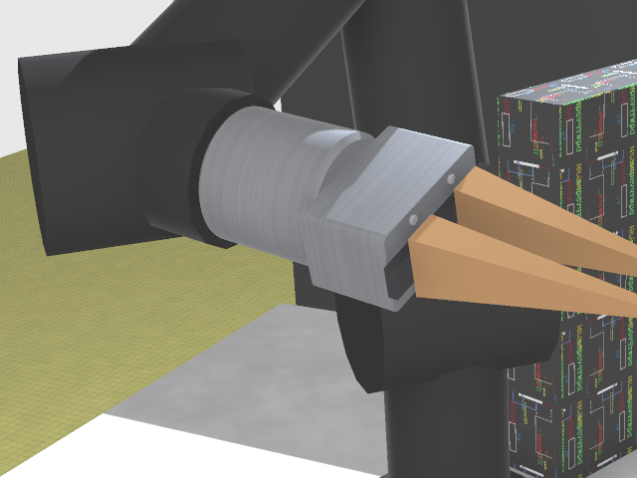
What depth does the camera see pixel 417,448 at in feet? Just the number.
2.8
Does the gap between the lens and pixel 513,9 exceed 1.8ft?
yep
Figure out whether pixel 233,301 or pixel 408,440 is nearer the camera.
pixel 408,440
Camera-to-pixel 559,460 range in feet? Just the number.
3.2
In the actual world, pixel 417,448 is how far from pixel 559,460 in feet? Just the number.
0.6
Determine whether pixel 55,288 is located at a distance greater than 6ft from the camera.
yep
